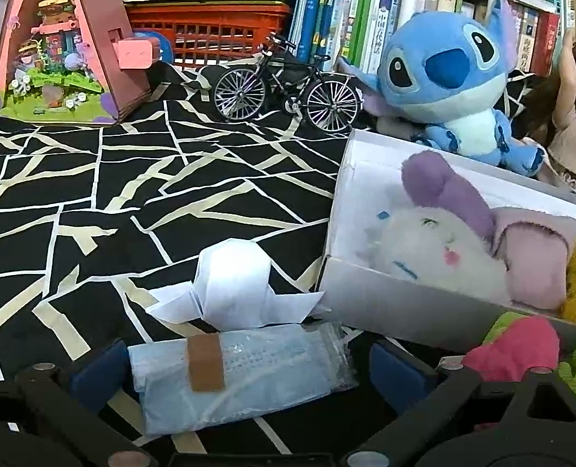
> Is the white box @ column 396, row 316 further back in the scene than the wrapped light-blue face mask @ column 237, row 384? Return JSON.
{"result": true}
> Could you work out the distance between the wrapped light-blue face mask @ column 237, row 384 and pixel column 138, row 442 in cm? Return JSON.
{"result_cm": 4.2}
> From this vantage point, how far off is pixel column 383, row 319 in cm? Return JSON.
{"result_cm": 18.5}
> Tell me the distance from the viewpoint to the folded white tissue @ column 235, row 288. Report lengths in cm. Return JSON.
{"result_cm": 16.6}
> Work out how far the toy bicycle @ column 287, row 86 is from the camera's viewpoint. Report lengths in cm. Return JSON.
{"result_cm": 47.2}
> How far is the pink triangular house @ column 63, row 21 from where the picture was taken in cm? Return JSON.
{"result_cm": 35.6}
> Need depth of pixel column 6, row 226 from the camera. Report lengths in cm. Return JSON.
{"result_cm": 21.5}
